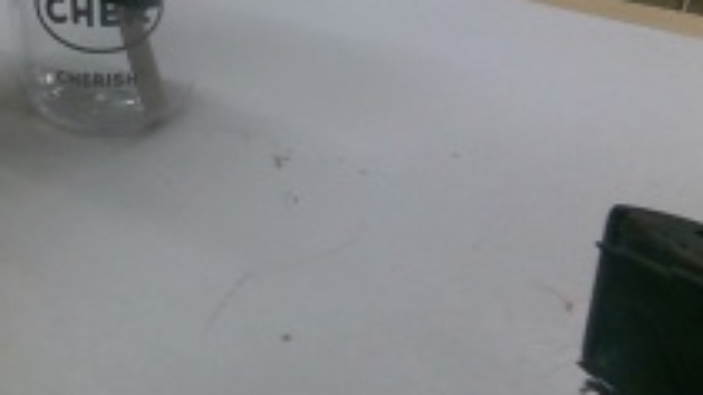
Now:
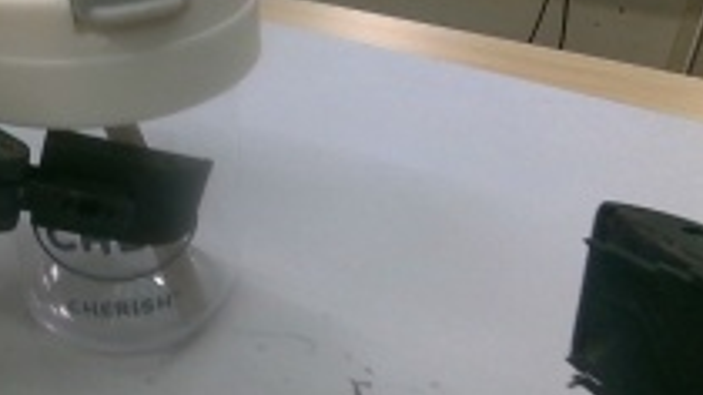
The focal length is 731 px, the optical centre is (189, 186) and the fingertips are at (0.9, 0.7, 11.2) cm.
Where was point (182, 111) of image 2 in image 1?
out of view
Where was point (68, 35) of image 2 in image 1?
out of view
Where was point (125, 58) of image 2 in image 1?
out of view
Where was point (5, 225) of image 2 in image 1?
out of view
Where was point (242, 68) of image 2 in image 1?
out of view
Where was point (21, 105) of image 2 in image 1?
out of view
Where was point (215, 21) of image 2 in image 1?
out of view
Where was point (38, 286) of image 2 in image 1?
[36, 83]
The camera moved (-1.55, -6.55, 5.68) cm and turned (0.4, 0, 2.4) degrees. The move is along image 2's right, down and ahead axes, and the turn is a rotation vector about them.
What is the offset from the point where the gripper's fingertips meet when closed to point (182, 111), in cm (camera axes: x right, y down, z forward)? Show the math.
In image 1: out of view, so can't triangulate
Depth by eye ≈ 16.7 cm
Right of the camera = (x − centre x) × depth ÷ focal length = (182 − 189) × 16.7 ÷ 731 = -0.2 cm
Down from the camera = (y − centre y) × depth ÷ focal length = (111 − 186) × 16.7 ÷ 731 = -1.7 cm
Offset = (right, down, depth) − fingertips = (-0.2, -1.7, 16.7) − (0.9, 0.7, 11.2) = (-1.1, -2.4, 5.5) cm
Between the fingers? no
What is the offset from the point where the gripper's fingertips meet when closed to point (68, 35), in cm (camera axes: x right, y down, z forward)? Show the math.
In image 1: out of view, so can't triangulate
Depth by eye ≈ 15.2 cm
Right of the camera = (x − centre x) × depth ÷ focal length = (68 − 189) × 15.2 ÷ 731 = -2.5 cm
Down from the camera = (y − centre y) × depth ÷ focal length = (35 − 186) × 15.2 ÷ 731 = -3.1 cm
Offset = (right, down, depth) − fingertips = (-2.5, -3.1, 15.2) − (0.9, 0.7, 11.2) = (-3.4, -3.8, 4.0) cm
Between the fingers? no
